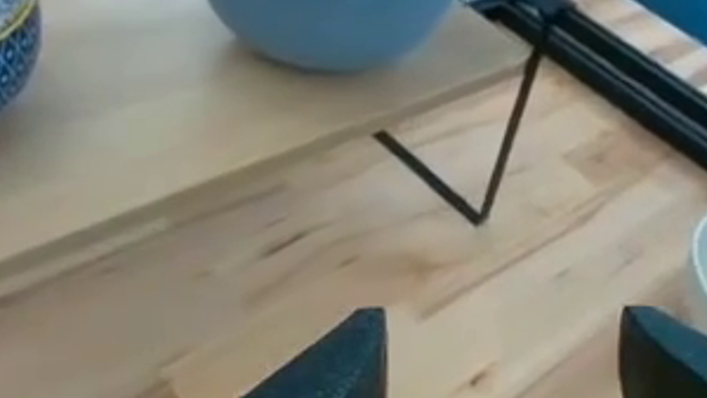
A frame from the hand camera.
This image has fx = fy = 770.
Operator: Is the distance from the camera to the blue bowl at (324, 1) smaller than the distance from the camera to the surface at (217, 234)? Write 1 for yes and 0 for no.
Robot: 1
Operator: Please report the distance between the lens and the surface at (321, 85). Use centimeters. Reply in plain English.
Robot: Relative to the camera, the surface at (321, 85) sits at a depth of 42.4 centimetres.
Operator: Has the surface at (434, 208) got more than 130 centimetres of space between it and the camera? Write 1 for yes and 0 for no.
Robot: 0
Operator: Is the surface at (319, 373) or the surface at (390, 137) the nearer one? Reply in plain English.
Robot: Looking at the surface at (319, 373) and the surface at (390, 137), what sits nearer the lens is the surface at (319, 373).
Operator: Tell me how far into the scene the surface at (392, 217) sits, measured from the camera. Use centimeters. Reply in plain English.
Robot: The surface at (392, 217) is at a depth of 57.8 centimetres.
Operator: Tell me the distance from the camera to the surface at (439, 222). Use centimeters. Reply in plain English.
Robot: From the viewpoint of this photo, the surface at (439, 222) is 58.0 centimetres away.
Operator: How far do you reckon the blue bowl at (324, 1) is from the surface at (390, 137) (centimeters)? Reply in plain English.
Robot: The vector from the blue bowl at (324, 1) to the surface at (390, 137) has a length of 29.0 centimetres.
